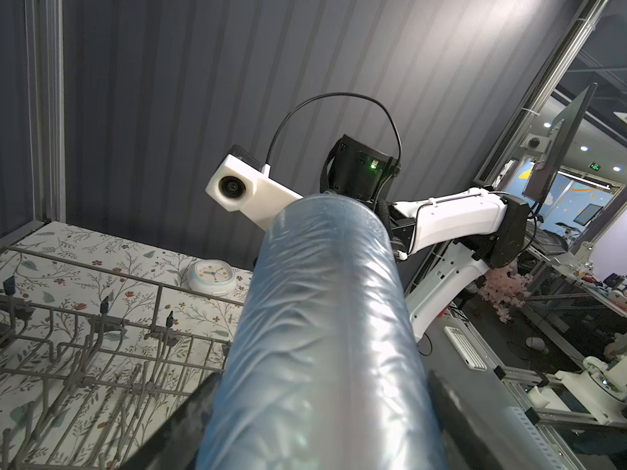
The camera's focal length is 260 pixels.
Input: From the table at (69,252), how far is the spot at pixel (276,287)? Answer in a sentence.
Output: The actual distance between the table at (69,252) and the spot at pixel (276,287) is close to 68.0 centimetres.
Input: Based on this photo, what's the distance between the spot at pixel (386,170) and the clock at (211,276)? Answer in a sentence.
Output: The Euclidean distance from the spot at pixel (386,170) to the clock at (211,276) measures 48.7 centimetres.
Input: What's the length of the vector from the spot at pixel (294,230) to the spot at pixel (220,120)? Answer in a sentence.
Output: In the real scene, the spot at pixel (294,230) and the spot at pixel (220,120) are separated by 57.3 centimetres, point to point.
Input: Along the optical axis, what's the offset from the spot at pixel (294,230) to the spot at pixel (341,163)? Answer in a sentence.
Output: The depth of the spot at pixel (341,163) exceeds that of the spot at pixel (294,230) by 15.6 centimetres.
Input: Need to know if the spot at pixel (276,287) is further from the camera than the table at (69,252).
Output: No
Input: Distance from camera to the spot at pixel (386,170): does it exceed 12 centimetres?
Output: Yes
